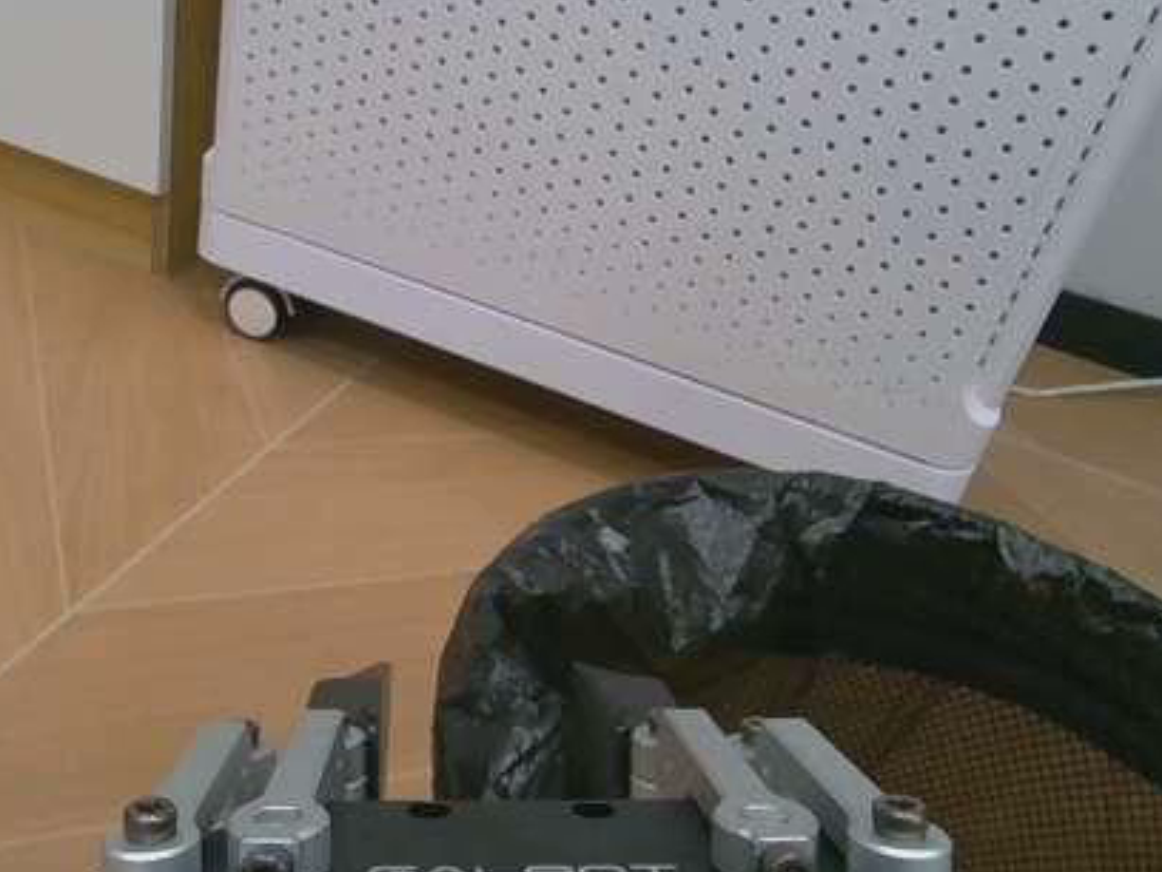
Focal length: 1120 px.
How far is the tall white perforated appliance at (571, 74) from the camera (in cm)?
66.5
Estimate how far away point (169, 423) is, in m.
0.760
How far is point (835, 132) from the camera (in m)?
0.619
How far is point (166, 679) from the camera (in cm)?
57.2
